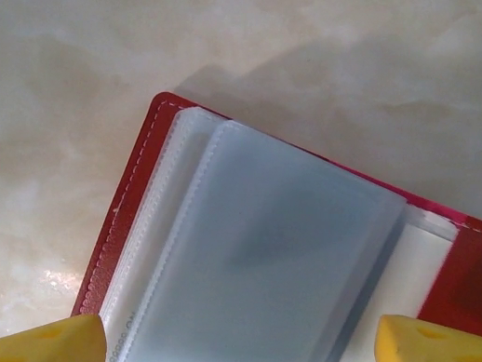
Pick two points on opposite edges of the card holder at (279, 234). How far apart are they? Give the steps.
Actual size: about 6.3 cm
Opposite edges: (155, 259), (344, 344)
Size in the image = sqrt((344 - 155)^2 + (344 - 259)^2) = 207 px
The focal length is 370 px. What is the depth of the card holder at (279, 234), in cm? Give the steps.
Distance from the camera = focal length * actual size / size in the image = 370 * 6.3 / 207 = 11.3 cm
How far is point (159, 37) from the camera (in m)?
0.115
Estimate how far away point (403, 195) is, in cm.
11.3
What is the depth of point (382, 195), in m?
0.106
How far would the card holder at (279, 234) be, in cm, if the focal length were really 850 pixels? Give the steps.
Distance from the camera = focal length * actual size / size in the image = 850 * 6.3 / 207 = 25.9 cm
